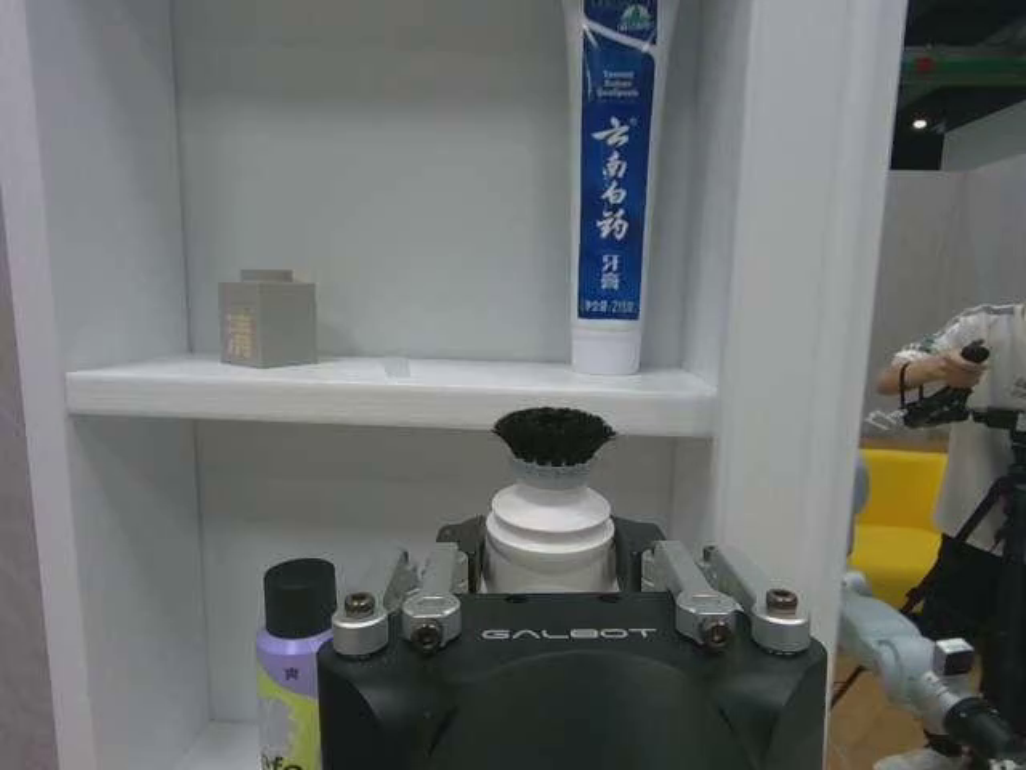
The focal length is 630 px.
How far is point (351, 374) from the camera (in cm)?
26.8
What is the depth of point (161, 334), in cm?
31.7
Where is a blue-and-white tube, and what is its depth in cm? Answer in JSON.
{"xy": [618, 39], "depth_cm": 26.6}
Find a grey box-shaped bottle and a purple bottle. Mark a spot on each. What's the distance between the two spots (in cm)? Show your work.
Grey box-shaped bottle: at (268, 312), depth ≈ 28.3 cm
Purple bottle: at (300, 600), depth ≈ 29.5 cm
Offset across the image ≈ 13.5 cm
Depth offset = 29.5 - 28.3 = 1.2 cm
Distance = sqrt(offset across the image^2 + depth offset^2) = sqrt(13.5^2 + 1.2^2) = 13.6 cm
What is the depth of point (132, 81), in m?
0.29
